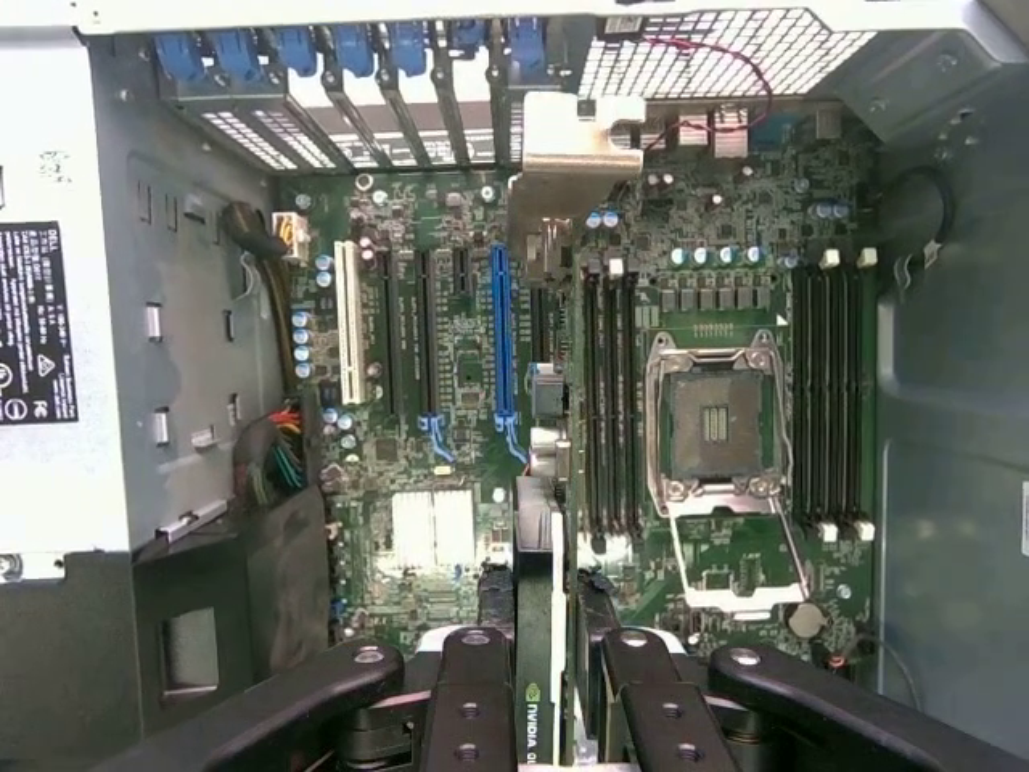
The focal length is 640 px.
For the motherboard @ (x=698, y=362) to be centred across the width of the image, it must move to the left.
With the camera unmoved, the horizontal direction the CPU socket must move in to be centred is left.
